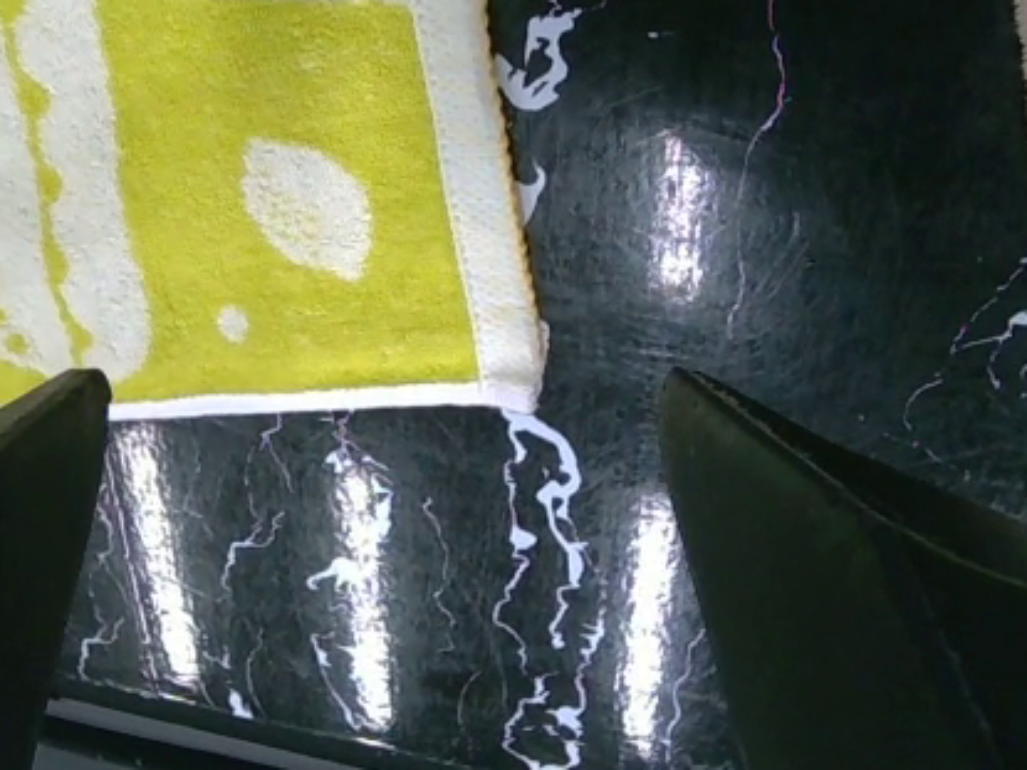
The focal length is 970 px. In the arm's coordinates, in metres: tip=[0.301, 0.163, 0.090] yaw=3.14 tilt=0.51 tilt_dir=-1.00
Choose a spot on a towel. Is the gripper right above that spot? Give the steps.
Towel: pixel (38, 1)
Going straight down, the gripper lands at: (483, 209)
Gap right in the picture ≈ -0.106 m
Gap up in the picture ≈ 0.041 m
Picture right, in the arm's axes = (cos(yaw), sin(yaw)) = (cos(3.14), sin(3.14)) = (-1.000, 0.002)
Picture up, in the arm's axes = (-sin(yaw), cos(yaw)) = (-0.002, -1.000)
Move = gap right × picture right + gap up × picture up = -0.106 × (-1.000, 0.002) + 0.041 × (-0.002, -1.000) = (0.106, -0.041) m
New position = tip + move = (0.301, 0.163) + (0.106, -0.041) = (0.407, 0.122) m
Length of the move = √(0.106² + (-0.041)²) = 0.114 m
Lined up (within 0.02 m)? 0.114 ≥ 0.02, so no
